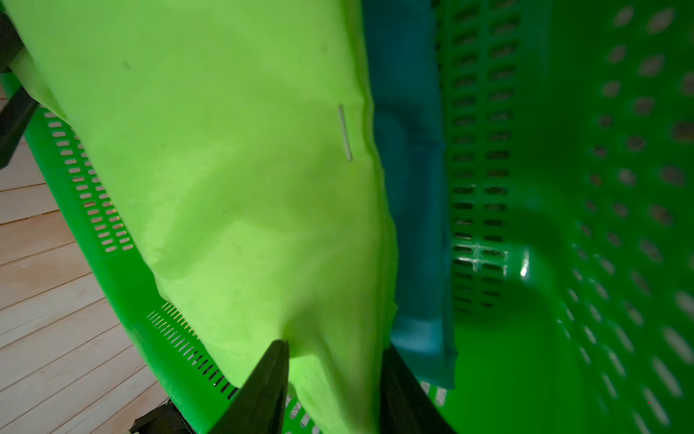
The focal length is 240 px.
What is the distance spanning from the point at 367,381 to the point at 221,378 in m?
0.15

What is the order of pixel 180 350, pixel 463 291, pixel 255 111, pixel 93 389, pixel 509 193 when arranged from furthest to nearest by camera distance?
pixel 93 389 > pixel 180 350 > pixel 463 291 > pixel 509 193 > pixel 255 111

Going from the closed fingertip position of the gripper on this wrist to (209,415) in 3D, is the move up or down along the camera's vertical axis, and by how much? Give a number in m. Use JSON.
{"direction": "down", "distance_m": 0.069}

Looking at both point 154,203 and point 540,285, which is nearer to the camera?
point 154,203

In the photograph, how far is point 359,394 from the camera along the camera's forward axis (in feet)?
0.25

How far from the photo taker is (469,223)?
0.449 feet

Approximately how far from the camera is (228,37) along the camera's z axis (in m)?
0.06

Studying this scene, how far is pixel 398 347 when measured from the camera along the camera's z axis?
0.473 ft

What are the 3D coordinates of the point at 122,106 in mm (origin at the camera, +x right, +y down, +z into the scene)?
(-79, -37, 89)

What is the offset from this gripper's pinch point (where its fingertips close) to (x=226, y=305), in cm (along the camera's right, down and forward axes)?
(-5.0, -1.3, 1.4)

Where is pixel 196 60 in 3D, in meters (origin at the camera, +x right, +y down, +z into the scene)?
(-0.040, -0.041, 0.068)

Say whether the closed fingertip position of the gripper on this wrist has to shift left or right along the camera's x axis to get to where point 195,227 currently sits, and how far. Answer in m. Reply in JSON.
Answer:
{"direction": "left", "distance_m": 0.056}

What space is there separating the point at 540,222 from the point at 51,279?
29.86 inches

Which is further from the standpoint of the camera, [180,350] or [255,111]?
[180,350]

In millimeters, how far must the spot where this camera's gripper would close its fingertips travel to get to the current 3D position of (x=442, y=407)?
95

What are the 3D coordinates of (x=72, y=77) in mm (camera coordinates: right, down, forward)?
(-104, -51, 96)

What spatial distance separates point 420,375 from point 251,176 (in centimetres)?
14.3

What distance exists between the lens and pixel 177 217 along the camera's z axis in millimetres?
99

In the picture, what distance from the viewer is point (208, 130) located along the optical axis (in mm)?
76

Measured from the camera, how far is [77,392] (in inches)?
21.44

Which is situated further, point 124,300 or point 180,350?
point 124,300

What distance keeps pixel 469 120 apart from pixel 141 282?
306 millimetres

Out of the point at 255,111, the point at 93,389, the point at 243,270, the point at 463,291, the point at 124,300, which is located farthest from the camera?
the point at 93,389

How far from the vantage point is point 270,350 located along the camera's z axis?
0.278 feet

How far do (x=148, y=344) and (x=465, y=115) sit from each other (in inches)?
11.07

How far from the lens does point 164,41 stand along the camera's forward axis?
0.07 m
